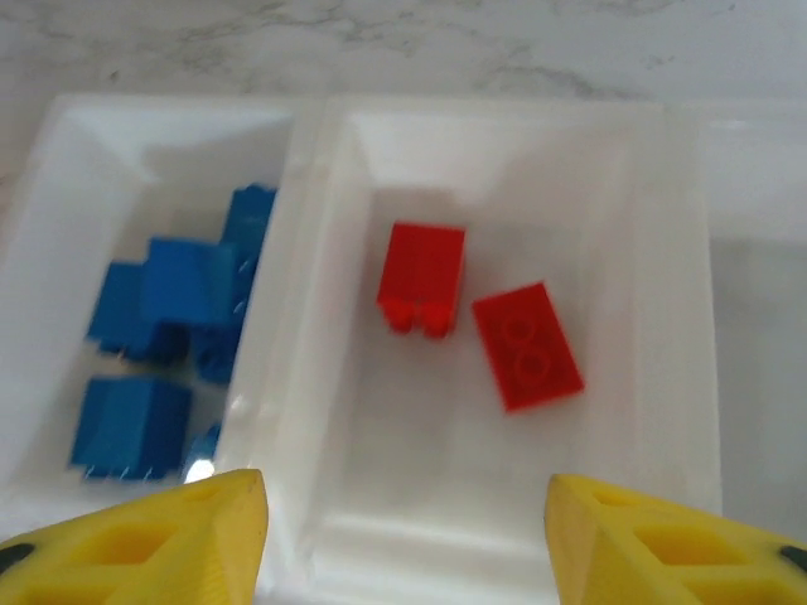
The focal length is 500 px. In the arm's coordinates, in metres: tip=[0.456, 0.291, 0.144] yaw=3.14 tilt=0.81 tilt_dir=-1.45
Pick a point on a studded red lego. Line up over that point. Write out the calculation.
Studded red lego: at (527, 349)
Spot straight below the gripper: (448, 499)
Error right in the image ≈ 0.035 m
Error up in the image ≈ 0.057 m
Image right, in the arm's axes = (cos(yaw), sin(yaw)) = (cos(3.14), sin(3.14)) = (-1.000, 0.002)
Image up, in the arm's axes = (-sin(yaw), cos(yaw)) = (-0.002, -1.000)
Move = error right × image right + error up × image up = 0.035 × (-1.000, 0.002) + 0.057 × (-0.002, -1.000) = (-0.035, -0.057) m
Target = tip + move = (0.456, 0.291) + (-0.035, -0.057) = (0.421, 0.234) m
Length of the move = √((-0.035)² + (-0.057)²) = 0.067 m
Lined up already (within 0.02 m)? 0.067 ≥ 0.02, so no
